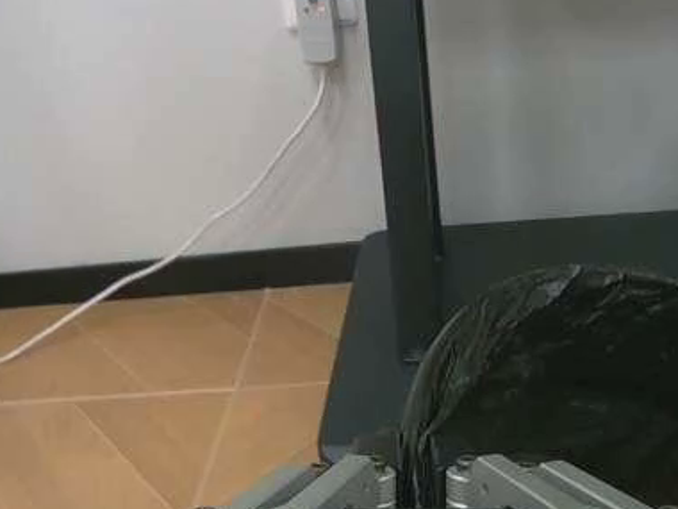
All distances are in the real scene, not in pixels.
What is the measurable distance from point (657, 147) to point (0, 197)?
89.2 cm

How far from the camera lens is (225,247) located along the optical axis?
3.319 ft

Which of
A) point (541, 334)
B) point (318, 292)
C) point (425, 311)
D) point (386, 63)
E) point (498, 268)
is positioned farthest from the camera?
point (318, 292)

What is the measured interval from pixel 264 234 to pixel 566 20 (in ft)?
1.572

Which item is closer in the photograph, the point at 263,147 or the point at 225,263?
the point at 263,147

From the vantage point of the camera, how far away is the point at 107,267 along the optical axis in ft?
3.413

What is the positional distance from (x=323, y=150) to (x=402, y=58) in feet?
1.148

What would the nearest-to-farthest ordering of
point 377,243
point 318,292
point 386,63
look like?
point 386,63 < point 377,243 < point 318,292

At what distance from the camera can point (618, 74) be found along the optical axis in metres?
0.844

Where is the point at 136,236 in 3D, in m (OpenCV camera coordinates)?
(-0.288, -0.024, 1.016)

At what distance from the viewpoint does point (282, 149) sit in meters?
0.911

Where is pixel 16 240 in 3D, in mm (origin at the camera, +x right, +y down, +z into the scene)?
(-466, -19, 1038)

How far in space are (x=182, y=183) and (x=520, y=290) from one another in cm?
77.0

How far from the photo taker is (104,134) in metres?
0.947

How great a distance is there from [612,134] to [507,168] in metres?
0.138

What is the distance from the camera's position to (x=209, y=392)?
0.826m

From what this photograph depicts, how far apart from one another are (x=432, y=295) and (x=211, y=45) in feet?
1.465

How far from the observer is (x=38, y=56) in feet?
2.975

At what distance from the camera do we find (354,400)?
2.085ft

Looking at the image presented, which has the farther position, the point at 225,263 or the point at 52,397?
the point at 225,263

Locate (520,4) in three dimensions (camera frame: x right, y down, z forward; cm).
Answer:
(21.2, -29.2, 82.0)

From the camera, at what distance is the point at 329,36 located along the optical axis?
81.9 centimetres
